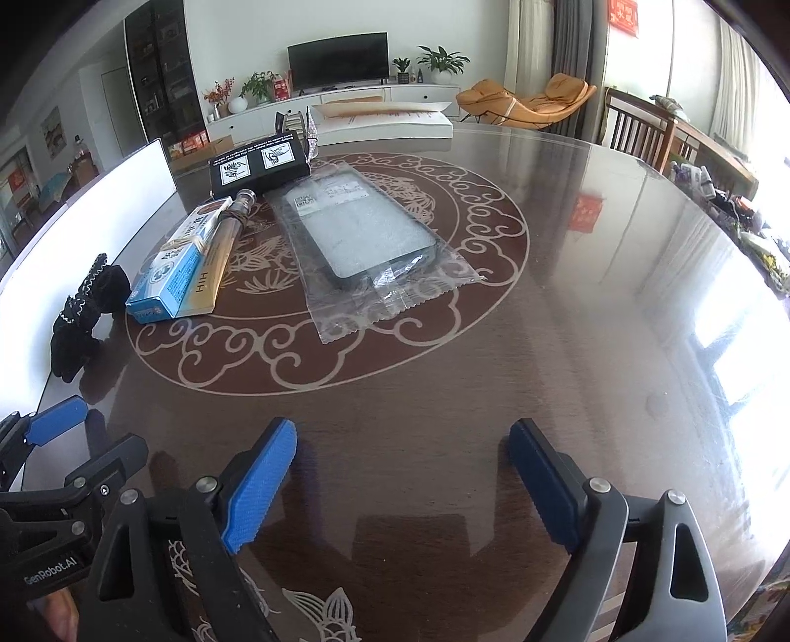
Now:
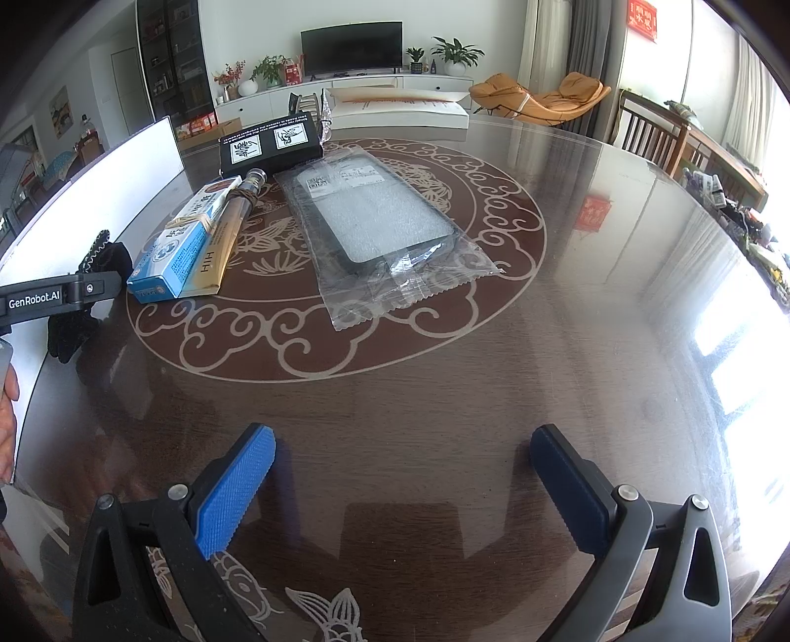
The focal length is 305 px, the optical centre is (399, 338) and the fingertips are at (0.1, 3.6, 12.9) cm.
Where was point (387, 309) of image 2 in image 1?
[372, 321]
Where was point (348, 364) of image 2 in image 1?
[336, 375]
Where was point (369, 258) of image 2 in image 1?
[353, 272]
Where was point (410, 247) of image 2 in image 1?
[392, 260]
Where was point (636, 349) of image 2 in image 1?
[629, 346]
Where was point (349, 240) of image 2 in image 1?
[334, 256]
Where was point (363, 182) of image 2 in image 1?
[348, 198]
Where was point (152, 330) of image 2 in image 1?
[152, 349]
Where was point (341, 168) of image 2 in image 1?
[327, 185]
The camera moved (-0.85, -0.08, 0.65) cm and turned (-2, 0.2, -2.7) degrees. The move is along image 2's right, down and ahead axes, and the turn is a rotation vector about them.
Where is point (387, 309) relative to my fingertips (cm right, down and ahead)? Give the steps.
Match in image 1: (372, 321)
Lens distortion: small
Without the rotation = (372, 321) rotated by (2, -0.2, 2.7) degrees = (372, 309)
Disparity in x = 372 - 387 = -15 px
Pixels from centre = 372 - 399 = -27 px
Depth = (focal length * move right - pixels from centre * move ahead) / disparity = (305 * (-0.85) - (-27) * 0.65) / (-15) = (-259.25 - (-17.55)) / (-15) = -241.7 / (-15) = 16.1 cm
Right of the camera = (x - centre x) * depth / focal length = (387 - 399) * 16.1 / 305 = -0.6 cm
Down from the camera = (y - centre y) * depth / focal length = (309 - 338) * 16.1 / 305 = -1.5 cm
From the fingertips = (right, down, depth) - fingertips = (-0.6, -1.5, 16.1) - (0.1, 3.6, 12.9) = (-0.7, -5.1, 3.2) cm
Between the fingers? no
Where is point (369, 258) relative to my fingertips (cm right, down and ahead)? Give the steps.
Match in image 1: (353, 272)
Lens distortion: small
Without the rotation = (353, 272) rotated by (2, -0.2, 2.7) degrees = (355, 259)
Disparity in x = 355 - 369 = -14 px
Pixels from centre = 355 - 399 = -44 px
Depth = (focal length * move right - pixels from centre * move ahead) / disparity = (305 * (-0.85) - (-44) * 0.65) / (-14) = (-259.25 - (-28.6)) / (-14) = -230.65 / (-14) = 16.5 cm
Right of the camera = (x - centre x) * depth / focal length = (369 - 399) * 16.5 / 305 = -1.6 cm
Down from the camera = (y - centre y) * depth / focal length = (258 - 338) * 16.5 / 305 = -4.3 cm
From the fingertips = (right, down, depth) - fingertips = (-1.6, -4.3, 16.5) - (0.1, 3.6, 12.9) = (-1.7, -7.9, 3.6) cm
Between the fingers? no
